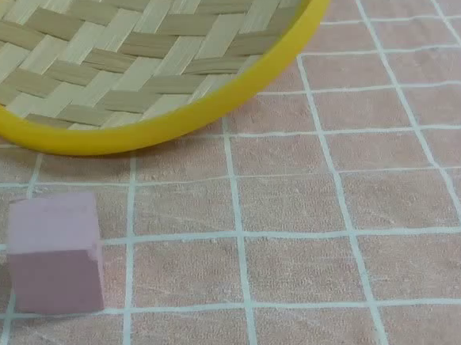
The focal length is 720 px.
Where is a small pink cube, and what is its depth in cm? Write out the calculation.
Location: (54, 237)
Edge pixels: (51, 196), (58, 313)
Apparent span = √((58 - 51)² + (313 - 196)²) = 117 px
Real span ≈ 4.6 cm
Distance from the camera = focal length · real span / apparent span = 720 · 4.6 / 117 = 28.3 cm
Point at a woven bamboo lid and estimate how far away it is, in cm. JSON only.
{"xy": [131, 21], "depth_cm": 42.5}
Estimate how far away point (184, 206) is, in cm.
32.8
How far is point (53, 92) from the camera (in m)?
0.397
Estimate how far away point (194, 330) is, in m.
0.275
